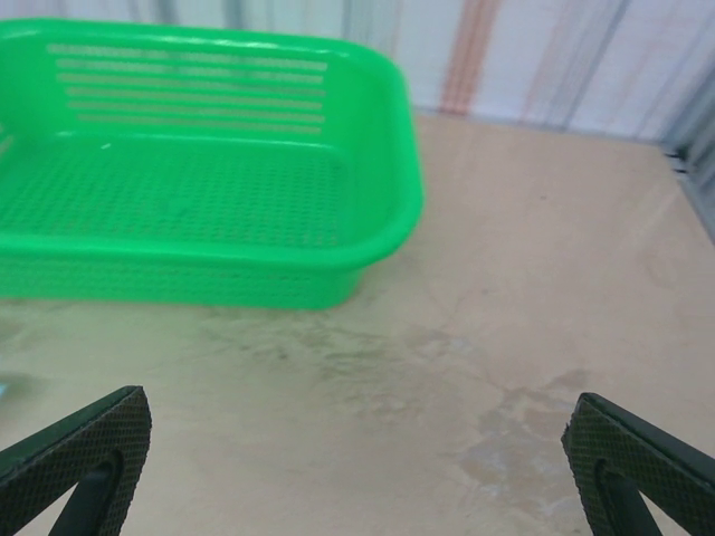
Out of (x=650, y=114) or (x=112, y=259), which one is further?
(x=650, y=114)

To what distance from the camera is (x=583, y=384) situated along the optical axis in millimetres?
299

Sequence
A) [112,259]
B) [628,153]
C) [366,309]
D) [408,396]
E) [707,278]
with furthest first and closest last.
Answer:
[628,153]
[707,278]
[366,309]
[408,396]
[112,259]

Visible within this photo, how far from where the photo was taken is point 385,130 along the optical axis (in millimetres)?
335

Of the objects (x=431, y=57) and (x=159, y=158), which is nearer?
(x=159, y=158)

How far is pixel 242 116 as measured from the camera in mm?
424

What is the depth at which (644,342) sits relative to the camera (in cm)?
32.6

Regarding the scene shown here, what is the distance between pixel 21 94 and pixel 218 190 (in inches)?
7.68

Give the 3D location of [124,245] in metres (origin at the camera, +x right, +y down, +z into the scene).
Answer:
(-0.119, -0.010, 0.226)

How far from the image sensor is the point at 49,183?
382mm

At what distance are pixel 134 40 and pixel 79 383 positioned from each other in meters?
0.290

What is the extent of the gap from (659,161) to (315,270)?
1.486 feet

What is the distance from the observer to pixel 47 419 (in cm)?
25.8

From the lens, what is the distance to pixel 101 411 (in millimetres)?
80

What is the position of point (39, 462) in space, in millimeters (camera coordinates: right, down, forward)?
(-46, 29, 64)

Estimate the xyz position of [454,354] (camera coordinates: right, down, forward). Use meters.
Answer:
(0.069, 0.062, 0.307)

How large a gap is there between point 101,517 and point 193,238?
0.970 feet

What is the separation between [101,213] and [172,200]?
2.25 inches

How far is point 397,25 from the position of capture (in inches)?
18.98

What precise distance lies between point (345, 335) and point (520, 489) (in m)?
0.142

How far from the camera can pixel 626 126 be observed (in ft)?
1.749

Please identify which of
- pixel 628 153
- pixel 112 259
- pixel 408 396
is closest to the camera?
pixel 112 259
